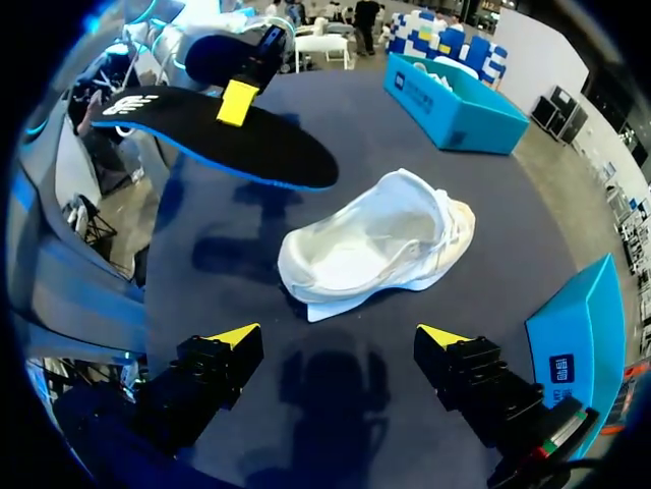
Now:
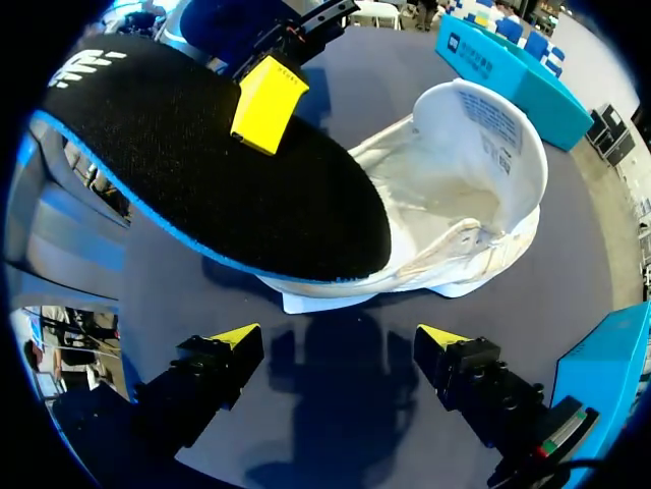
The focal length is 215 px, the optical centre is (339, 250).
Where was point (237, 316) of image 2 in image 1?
[271, 333]
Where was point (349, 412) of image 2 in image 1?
[368, 385]
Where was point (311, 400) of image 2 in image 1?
[339, 383]
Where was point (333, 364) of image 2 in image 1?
[348, 351]
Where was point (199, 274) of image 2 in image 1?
[232, 308]
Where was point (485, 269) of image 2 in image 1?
[436, 266]
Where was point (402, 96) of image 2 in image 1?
[361, 144]
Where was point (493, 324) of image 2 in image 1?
[456, 303]
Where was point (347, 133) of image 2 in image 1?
hidden
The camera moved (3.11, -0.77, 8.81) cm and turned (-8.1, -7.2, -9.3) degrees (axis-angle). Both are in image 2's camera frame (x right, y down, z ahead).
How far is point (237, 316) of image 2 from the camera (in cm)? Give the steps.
In image 1: (271, 333)
Lens distortion: too large to triangulate
Depth ≈ 18.5 cm
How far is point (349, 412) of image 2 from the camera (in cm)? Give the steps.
In image 1: (368, 385)
Lens distortion: too large to triangulate
Depth ≈ 15.7 cm
